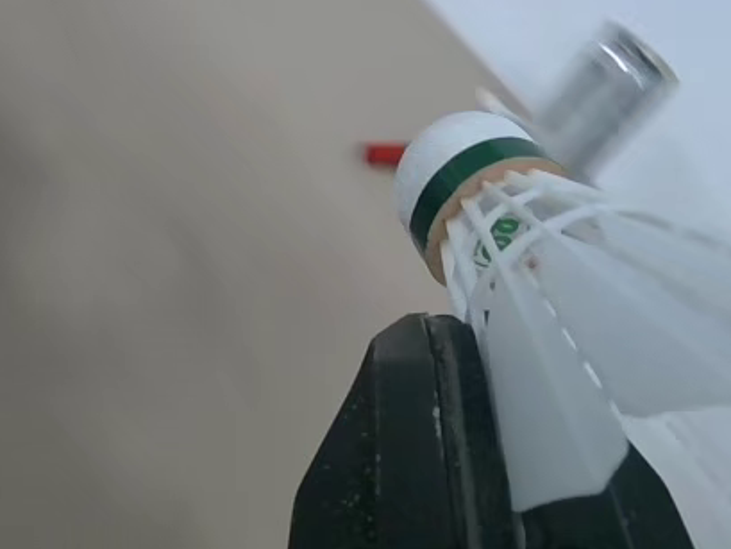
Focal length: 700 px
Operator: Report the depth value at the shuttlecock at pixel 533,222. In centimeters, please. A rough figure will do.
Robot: Estimated at 9cm.
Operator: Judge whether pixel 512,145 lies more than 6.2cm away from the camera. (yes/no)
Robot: Yes.
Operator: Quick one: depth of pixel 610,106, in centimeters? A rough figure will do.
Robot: Estimated at 52cm.
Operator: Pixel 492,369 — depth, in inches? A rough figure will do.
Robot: 3in or so.
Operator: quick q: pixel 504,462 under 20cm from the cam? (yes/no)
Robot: Yes.
